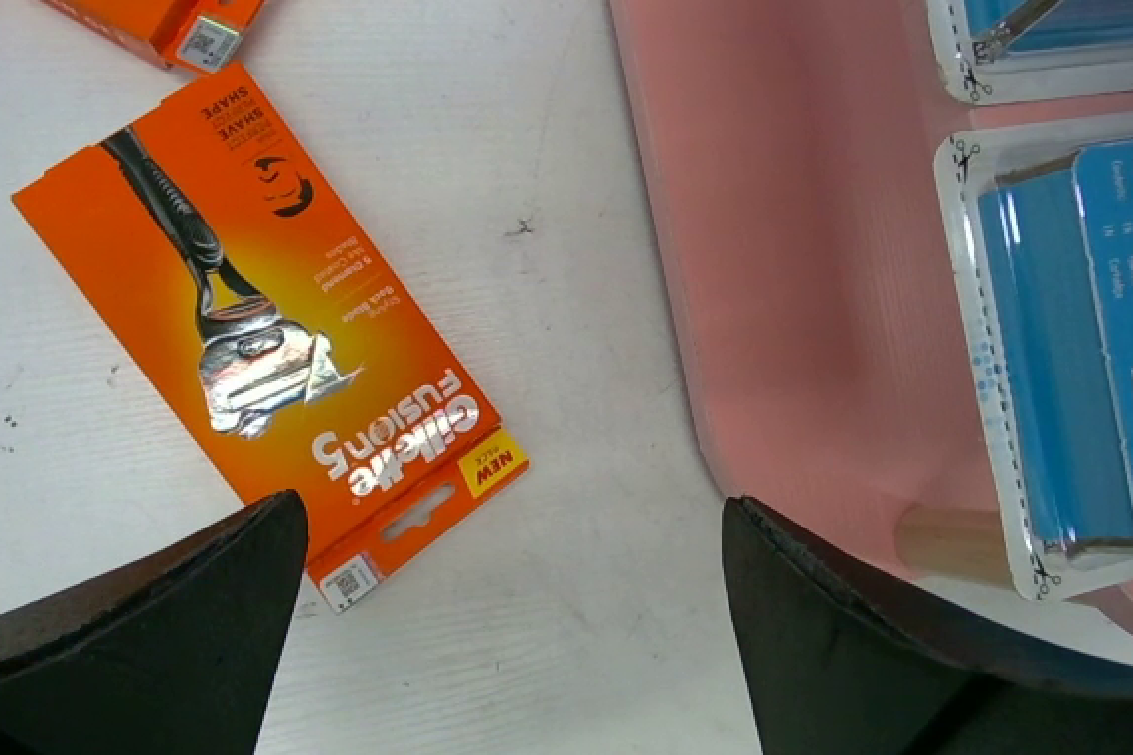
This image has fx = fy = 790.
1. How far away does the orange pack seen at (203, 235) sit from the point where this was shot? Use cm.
Approx. 30 cm
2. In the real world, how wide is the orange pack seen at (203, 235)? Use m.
Approx. 0.10 m
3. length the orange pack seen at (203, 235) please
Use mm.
Approx. 195 mm
